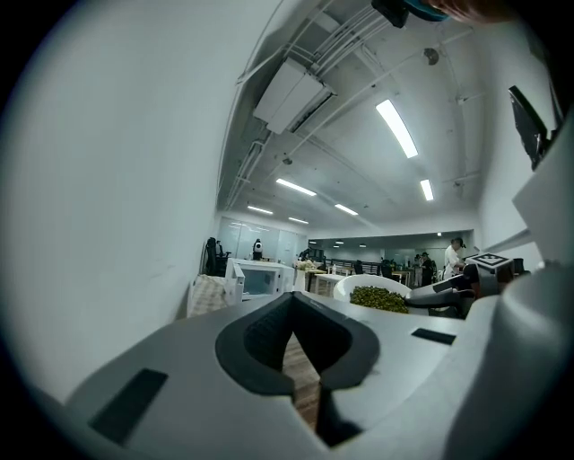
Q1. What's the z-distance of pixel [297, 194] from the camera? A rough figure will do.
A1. roughly 543 centimeters

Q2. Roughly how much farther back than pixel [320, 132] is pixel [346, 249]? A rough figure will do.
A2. roughly 375 centimeters

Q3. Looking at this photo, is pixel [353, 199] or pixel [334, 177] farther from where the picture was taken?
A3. pixel [353, 199]

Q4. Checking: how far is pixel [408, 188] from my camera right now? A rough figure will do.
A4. roughly 310 centimeters

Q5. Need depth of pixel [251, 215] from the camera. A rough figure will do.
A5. roughly 543 centimeters

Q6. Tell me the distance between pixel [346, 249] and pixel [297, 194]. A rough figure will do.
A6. roughly 337 centimeters

